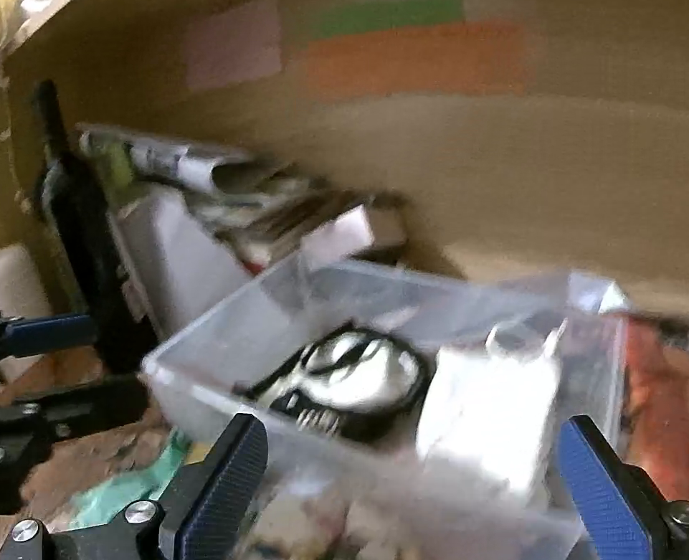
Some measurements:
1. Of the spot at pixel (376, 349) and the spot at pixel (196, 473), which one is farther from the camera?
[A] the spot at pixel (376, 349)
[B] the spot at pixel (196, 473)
A
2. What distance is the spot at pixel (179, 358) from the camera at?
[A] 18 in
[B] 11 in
B
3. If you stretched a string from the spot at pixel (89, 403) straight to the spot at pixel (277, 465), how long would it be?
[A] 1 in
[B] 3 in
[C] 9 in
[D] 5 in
D
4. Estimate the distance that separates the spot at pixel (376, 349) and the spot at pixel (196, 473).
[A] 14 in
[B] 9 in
B
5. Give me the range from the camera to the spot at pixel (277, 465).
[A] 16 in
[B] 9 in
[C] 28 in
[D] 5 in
B
